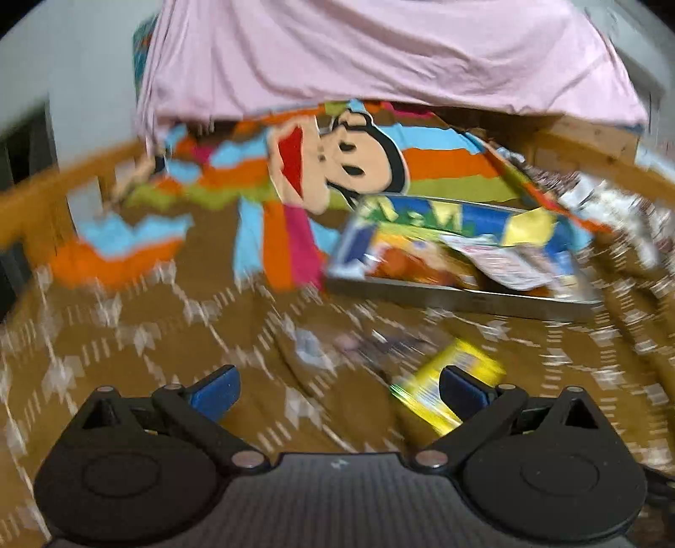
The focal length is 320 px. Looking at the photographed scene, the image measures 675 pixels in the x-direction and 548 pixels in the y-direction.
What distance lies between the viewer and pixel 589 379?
0.766 feet

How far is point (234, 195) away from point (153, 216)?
0.145m

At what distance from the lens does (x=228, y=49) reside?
0.675 meters

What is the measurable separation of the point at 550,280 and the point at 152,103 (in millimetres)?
964

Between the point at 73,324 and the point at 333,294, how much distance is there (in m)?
0.284

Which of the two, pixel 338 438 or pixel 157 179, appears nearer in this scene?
pixel 338 438

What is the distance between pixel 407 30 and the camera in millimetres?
595

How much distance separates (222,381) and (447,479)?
3.70 inches

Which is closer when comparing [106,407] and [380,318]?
[106,407]

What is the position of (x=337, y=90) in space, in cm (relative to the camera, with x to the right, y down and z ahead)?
(-0.7, -52.5, 69.1)

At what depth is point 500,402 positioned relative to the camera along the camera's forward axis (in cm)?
8.2

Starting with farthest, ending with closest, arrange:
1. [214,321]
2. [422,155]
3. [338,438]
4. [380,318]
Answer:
[422,155] → [380,318] → [214,321] → [338,438]

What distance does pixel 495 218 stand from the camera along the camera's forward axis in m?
0.496

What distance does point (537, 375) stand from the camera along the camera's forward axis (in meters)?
0.255

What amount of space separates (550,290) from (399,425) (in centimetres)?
25.7

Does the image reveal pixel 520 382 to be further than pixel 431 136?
No

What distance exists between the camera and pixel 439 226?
20.01 inches

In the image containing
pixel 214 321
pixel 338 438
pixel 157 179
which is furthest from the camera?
pixel 157 179

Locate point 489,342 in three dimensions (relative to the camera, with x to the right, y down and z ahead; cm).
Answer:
(15.5, 5.2, 29.5)

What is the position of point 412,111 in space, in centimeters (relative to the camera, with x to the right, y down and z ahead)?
(19.0, -47.6, 71.1)

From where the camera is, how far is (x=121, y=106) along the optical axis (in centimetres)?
81.6

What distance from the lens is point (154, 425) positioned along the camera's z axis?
3.07 inches

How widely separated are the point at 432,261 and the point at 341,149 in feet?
1.204
